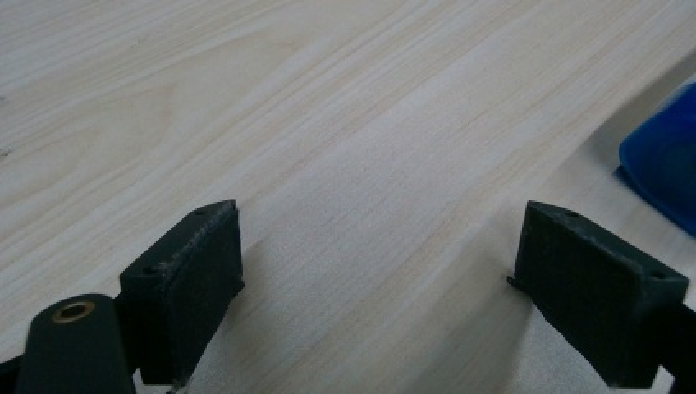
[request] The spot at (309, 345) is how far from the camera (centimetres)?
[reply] 9.6 centimetres
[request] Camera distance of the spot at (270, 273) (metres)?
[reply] 0.105 metres
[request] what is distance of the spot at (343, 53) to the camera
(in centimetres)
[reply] 14.9 centimetres
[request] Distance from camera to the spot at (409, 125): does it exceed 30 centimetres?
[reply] No
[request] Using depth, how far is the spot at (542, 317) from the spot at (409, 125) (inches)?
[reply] 2.9 inches
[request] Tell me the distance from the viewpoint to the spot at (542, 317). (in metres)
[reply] 0.099 metres
